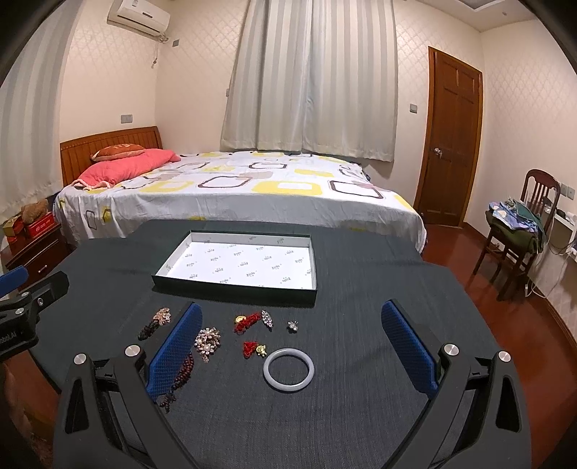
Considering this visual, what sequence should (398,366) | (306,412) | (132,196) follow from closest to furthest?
(306,412) < (398,366) < (132,196)

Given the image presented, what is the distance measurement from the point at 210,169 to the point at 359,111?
4.604 ft

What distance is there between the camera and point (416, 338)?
75 millimetres

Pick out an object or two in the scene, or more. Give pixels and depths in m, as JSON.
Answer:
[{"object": "shallow tray", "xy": [234, 289], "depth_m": 0.362}]

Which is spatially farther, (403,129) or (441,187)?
(441,187)

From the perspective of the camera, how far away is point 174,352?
7.5 cm

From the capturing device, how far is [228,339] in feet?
1.012

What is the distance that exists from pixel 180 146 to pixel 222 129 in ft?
1.720

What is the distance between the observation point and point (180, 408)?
193 mm

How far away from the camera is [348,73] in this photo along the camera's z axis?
59.98 inches

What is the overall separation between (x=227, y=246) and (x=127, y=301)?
0.934 ft

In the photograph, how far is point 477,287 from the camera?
3.965 ft

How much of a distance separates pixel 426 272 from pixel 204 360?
20.43 inches

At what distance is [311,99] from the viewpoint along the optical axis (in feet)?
5.588

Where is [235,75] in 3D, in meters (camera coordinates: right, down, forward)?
(-0.524, -1.568, 1.606)

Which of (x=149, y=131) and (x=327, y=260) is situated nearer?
(x=327, y=260)

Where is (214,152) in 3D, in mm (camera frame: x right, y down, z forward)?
(-784, -920, 2042)

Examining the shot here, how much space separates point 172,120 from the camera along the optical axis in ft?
6.178
